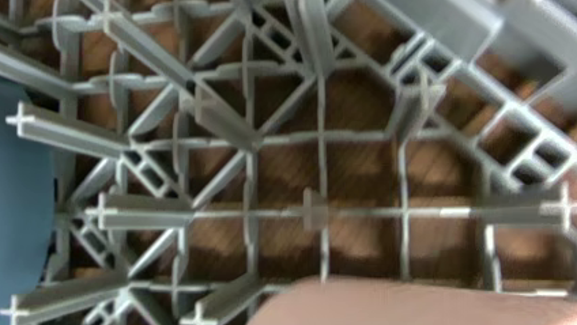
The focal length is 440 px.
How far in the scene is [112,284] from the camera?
21.6cm

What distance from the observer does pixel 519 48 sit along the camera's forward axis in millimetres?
189

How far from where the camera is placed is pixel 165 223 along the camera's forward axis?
8.10 inches

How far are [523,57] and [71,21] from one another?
233 mm

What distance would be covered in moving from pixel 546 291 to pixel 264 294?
0.425ft

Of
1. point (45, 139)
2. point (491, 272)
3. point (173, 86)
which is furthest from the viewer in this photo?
point (173, 86)

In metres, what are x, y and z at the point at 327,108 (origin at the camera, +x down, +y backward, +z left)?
(-0.028, -0.232, -0.019)

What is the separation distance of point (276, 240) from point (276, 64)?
91 mm

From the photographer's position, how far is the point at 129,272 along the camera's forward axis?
0.229m

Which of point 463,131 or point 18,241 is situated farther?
point 463,131

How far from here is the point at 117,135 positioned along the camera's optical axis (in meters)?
0.232

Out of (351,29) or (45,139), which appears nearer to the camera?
(45,139)

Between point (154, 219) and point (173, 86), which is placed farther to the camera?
point (173, 86)

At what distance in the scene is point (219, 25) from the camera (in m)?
0.243

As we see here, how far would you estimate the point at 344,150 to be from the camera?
0.229 m

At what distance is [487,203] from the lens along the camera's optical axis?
0.196 meters

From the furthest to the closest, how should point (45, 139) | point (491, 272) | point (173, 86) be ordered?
1. point (173, 86)
2. point (491, 272)
3. point (45, 139)

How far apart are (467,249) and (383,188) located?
4.9cm

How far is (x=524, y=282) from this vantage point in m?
0.212

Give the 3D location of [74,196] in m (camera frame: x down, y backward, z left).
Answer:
(0.019, -0.241, 0.122)

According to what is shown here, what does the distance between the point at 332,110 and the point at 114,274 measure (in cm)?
14.3

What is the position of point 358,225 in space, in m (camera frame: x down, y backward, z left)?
(0.032, -0.224, -0.035)

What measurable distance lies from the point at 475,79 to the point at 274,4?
0.345ft
